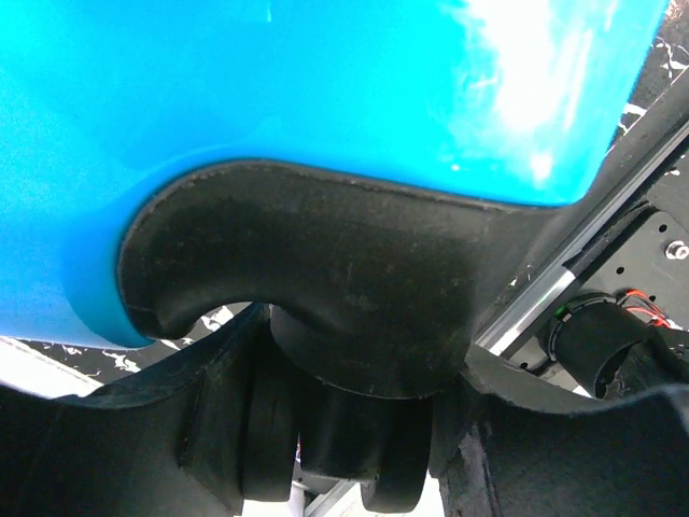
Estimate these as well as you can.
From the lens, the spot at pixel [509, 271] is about 7.6 cm away.
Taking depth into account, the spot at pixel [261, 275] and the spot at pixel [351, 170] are 2.7 cm apart.
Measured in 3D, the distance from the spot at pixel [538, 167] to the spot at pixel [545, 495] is 4.7 cm.
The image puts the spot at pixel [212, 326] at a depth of 31.1 cm.
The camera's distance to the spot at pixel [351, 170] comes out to 6.2 cm.
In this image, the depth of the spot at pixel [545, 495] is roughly 6.0 cm.
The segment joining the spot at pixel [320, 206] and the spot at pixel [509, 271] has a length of 3.7 cm.
